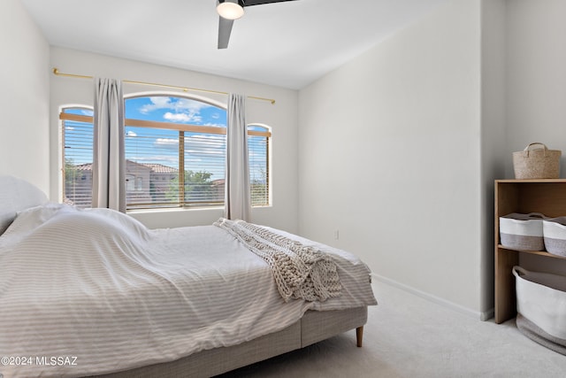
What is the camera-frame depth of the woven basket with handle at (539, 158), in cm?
187.7
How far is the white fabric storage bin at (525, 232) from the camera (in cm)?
190.7
